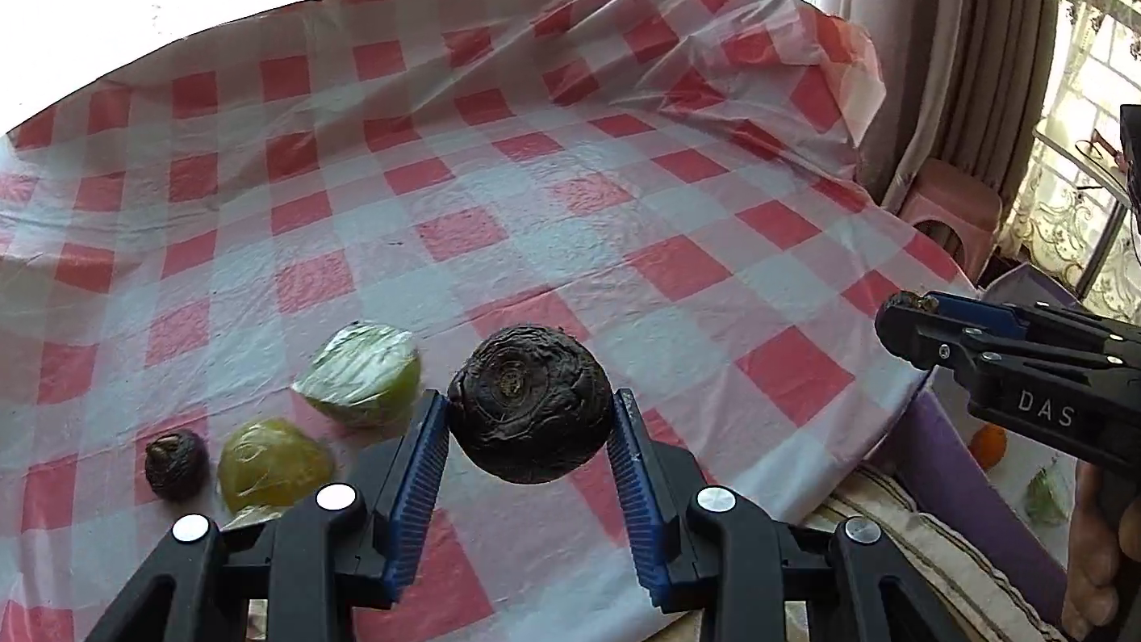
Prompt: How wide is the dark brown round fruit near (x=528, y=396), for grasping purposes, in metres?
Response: 0.039 m

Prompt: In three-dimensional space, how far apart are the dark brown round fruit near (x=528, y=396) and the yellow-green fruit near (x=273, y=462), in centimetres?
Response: 14.7 cm

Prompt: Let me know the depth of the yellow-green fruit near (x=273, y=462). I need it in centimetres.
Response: 19.1 cm

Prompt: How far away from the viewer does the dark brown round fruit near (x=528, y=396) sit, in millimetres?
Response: 115 mm

